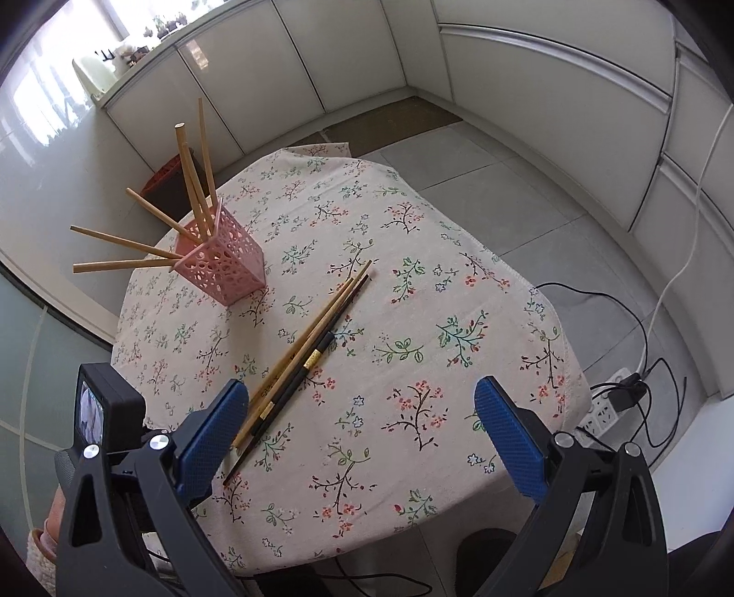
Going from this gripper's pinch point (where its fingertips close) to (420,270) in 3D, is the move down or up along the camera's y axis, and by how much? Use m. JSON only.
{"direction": "up", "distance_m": 0.069}

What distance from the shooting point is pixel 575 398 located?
0.559 ft

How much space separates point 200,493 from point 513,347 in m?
0.230

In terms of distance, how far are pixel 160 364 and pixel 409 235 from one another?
1.250ft

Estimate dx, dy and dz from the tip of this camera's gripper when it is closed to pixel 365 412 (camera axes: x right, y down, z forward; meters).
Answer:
(0.001, 0.053, 0.094)

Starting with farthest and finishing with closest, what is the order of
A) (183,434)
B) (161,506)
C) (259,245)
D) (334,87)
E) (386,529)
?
(334,87) > (259,245) > (386,529) > (183,434) > (161,506)

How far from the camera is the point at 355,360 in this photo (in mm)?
249

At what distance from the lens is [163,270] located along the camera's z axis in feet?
1.477

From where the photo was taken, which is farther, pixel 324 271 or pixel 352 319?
pixel 324 271

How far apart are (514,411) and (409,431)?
0.458ft

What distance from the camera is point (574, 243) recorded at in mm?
498

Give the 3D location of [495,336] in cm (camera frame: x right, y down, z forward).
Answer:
(11.2, 2.7, 21.9)

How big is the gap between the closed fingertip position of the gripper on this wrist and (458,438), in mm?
115

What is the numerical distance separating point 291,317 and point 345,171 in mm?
252

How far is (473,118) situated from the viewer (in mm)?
771

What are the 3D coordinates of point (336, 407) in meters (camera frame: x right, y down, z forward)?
(-0.023, 0.089, 0.232)

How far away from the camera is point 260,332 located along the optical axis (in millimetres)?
298

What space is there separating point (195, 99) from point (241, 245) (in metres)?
1.009

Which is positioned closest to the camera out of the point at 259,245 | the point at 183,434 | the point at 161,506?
the point at 161,506

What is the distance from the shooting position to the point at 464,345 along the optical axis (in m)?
0.225

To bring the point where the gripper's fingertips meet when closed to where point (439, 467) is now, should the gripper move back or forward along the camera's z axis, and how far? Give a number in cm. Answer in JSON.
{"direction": "forward", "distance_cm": 5.4}

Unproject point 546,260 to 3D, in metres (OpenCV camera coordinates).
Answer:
(0.390, -0.092, 0.503)

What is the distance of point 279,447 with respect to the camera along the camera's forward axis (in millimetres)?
227

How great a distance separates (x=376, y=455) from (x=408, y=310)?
131mm

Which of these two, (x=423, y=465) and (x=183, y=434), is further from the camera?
(x=423, y=465)

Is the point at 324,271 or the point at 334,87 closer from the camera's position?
the point at 324,271

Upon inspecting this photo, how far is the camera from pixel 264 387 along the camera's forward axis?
10.18 inches
